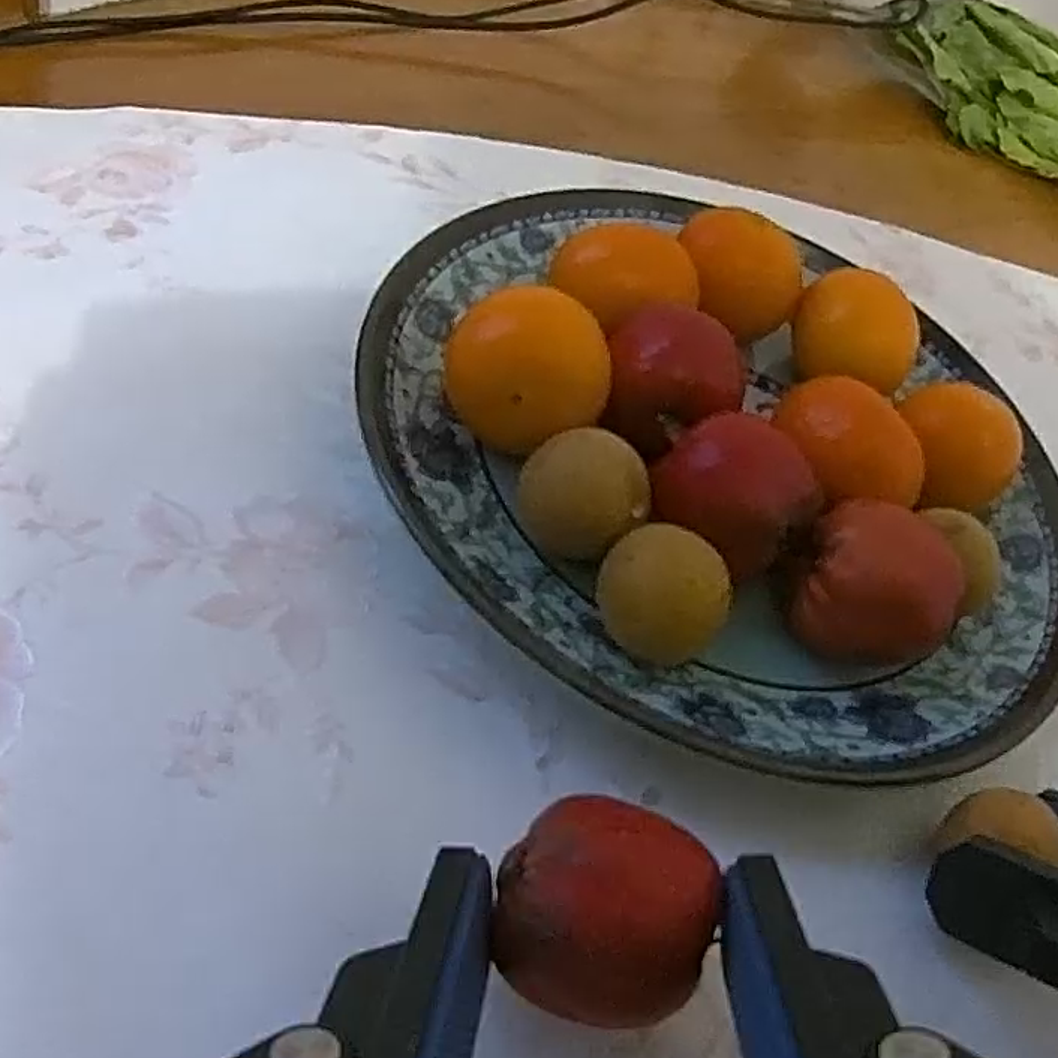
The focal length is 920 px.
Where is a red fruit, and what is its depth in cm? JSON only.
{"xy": [606, 899], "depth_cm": 10.9}
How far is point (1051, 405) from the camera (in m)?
0.278
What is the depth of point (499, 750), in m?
0.156
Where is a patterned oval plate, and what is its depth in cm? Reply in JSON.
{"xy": [756, 703], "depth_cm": 16.8}
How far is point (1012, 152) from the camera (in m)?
0.445
